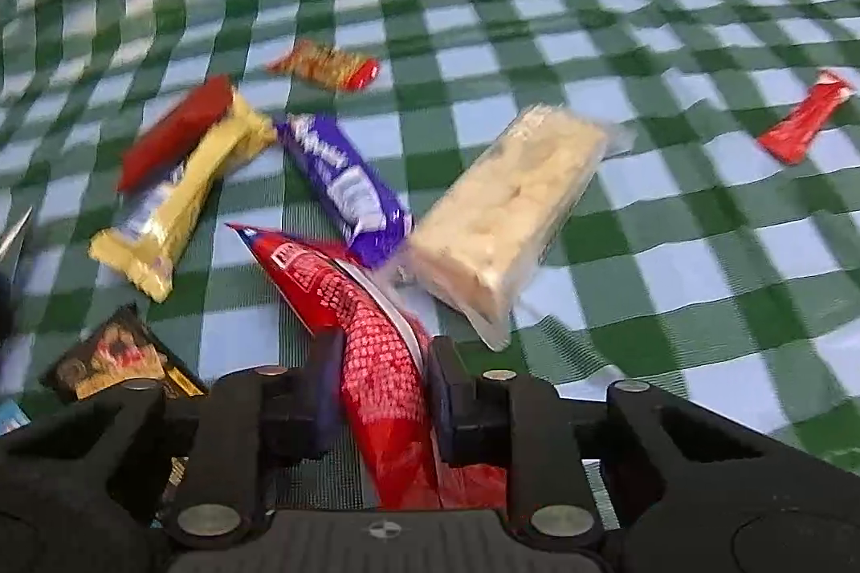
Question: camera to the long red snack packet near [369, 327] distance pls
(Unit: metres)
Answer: Approximately 0.134 metres

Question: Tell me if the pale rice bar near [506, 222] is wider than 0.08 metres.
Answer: Nope

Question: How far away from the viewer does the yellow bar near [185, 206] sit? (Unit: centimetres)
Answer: Approximately 25.5 centimetres

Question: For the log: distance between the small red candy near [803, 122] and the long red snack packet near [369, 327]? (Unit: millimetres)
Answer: Approximately 258 millimetres

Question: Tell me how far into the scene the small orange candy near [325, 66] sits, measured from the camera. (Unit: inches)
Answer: Approximately 13.6 inches

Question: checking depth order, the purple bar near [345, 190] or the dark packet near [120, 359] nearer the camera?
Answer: The dark packet

